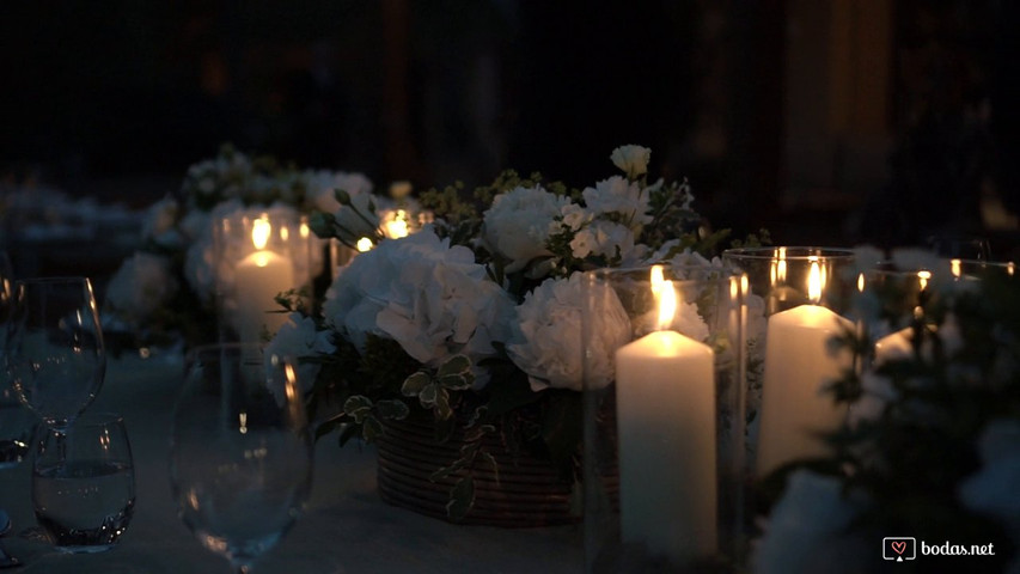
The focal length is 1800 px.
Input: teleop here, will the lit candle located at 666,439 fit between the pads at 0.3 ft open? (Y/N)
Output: Y.
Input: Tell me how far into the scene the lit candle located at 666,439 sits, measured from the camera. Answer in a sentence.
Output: The camera sees the lit candle located at 666,439 at a depth of 4.0 ft.
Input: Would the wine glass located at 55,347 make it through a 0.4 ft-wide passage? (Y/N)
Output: Y.
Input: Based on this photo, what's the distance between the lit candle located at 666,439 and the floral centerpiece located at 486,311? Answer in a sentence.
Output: The actual distance between the lit candle located at 666,439 and the floral centerpiece located at 486,311 is close to 0.8 ft.
